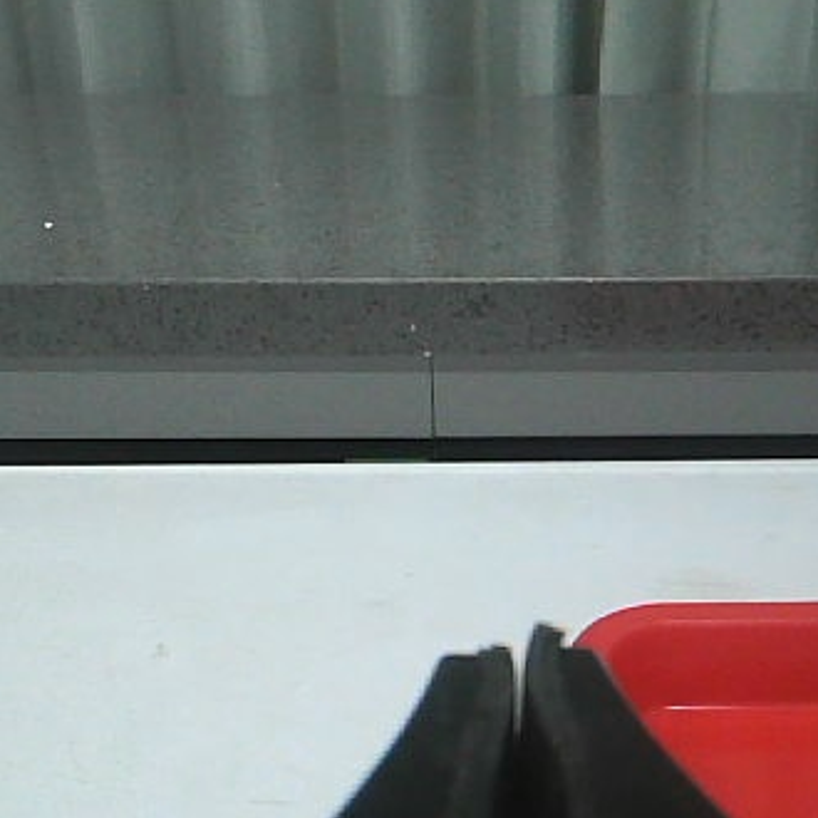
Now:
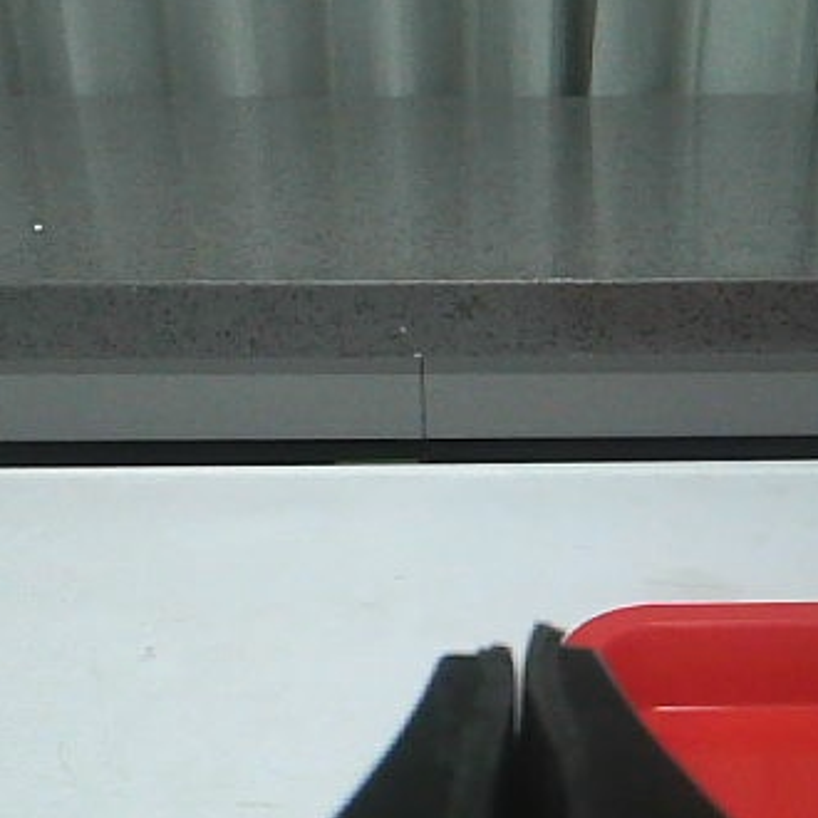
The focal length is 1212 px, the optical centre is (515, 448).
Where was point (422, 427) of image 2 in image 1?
[432, 426]
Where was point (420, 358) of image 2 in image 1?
[429, 356]
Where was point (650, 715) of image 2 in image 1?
[656, 715]
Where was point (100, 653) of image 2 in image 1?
[111, 650]
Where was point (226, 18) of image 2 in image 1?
[235, 17]
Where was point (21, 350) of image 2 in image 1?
[31, 348]
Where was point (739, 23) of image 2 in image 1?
[748, 22]
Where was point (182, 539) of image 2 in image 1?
[192, 536]
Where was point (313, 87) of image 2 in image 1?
[322, 86]
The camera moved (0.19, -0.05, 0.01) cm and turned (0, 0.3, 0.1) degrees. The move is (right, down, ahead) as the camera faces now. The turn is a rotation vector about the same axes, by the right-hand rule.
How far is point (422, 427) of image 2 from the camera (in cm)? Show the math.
Match in image 1: (432, 426)
Lens distortion: small
Corrected for the turn = (432, 426) rotated by (0, -0.3, -0.1) degrees = (426, 426)
Parallax in x = 426 − 422 = 4 px, too small to triangulate
Depth by eye ≈ 63.7 cm
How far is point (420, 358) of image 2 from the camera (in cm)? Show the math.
Match in image 1: (429, 356)
Lens distortion: small
Corrected for the turn = (429, 356) rotated by (0, -0.3, -0.1) degrees = (422, 356)
Parallax in x = 422 − 420 = 2 px, too small to triangulate
Depth by eye ≈ 60.8 cm
